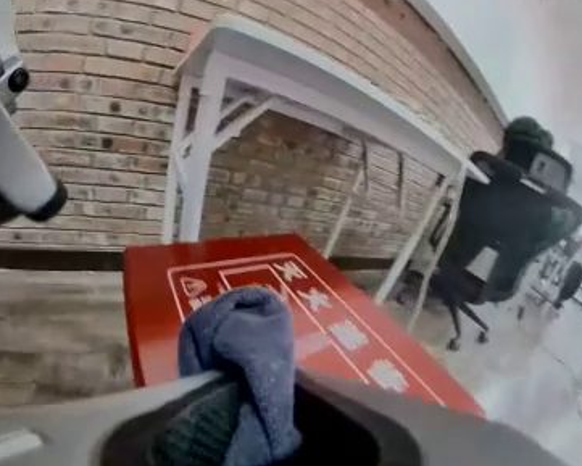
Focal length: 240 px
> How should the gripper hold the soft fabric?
Pinch it firmly by a thick fold so it doesn't slip out.
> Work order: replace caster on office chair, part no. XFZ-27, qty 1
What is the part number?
XFZ-27
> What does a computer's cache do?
It keeps frequently used data close at hand so it can be accessed faster.
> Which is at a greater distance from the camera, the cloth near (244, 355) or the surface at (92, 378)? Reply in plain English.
The surface at (92, 378) lies farther out.
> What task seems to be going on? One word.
Wiping
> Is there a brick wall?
Yes, a brick wall is in the background.
